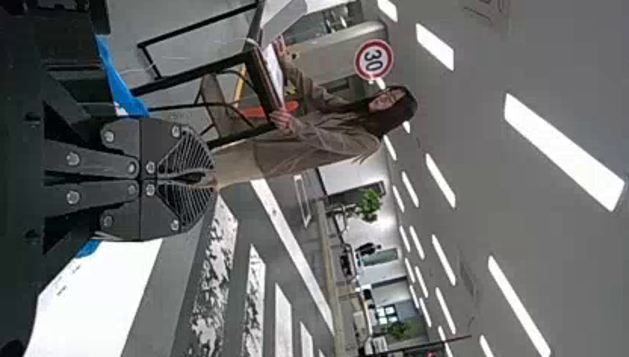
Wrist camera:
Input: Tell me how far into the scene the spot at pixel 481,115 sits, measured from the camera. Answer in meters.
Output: 3.730
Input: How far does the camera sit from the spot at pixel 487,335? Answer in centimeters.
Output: 557.6
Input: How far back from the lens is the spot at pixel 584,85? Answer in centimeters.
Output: 208.5
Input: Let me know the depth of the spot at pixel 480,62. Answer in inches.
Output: 136.4
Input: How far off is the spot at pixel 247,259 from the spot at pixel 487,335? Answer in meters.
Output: 4.769
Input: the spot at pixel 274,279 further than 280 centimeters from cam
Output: yes
